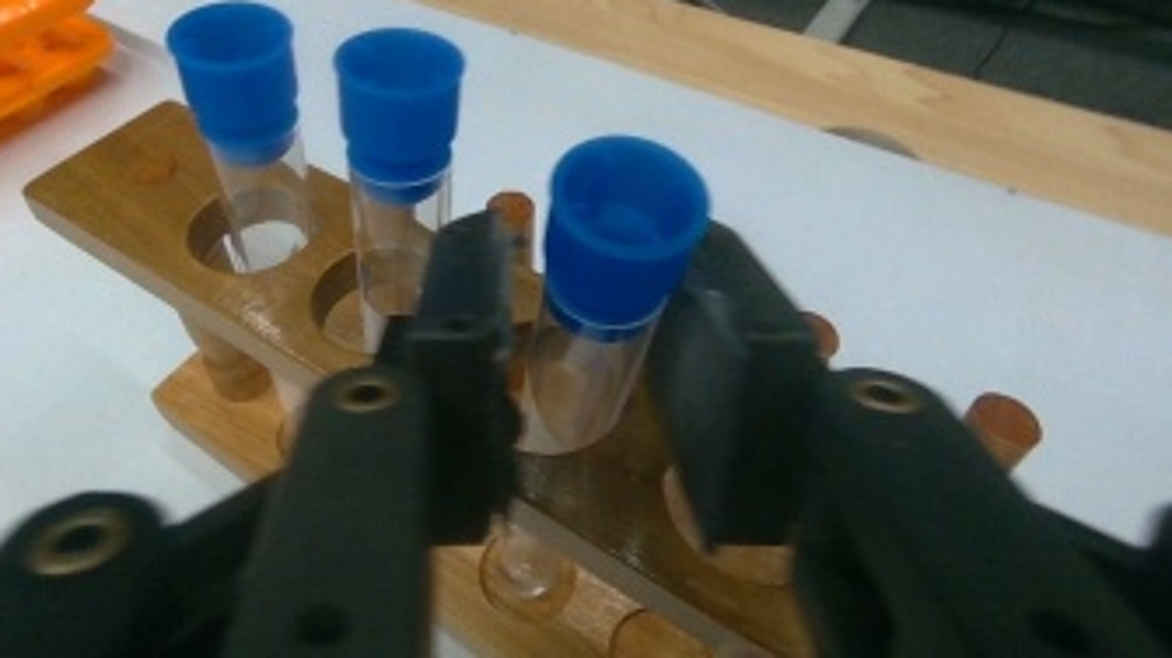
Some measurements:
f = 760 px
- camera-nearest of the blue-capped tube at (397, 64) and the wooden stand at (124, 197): the blue-capped tube
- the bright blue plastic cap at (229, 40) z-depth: 0.10 m
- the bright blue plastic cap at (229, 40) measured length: 0.02 m
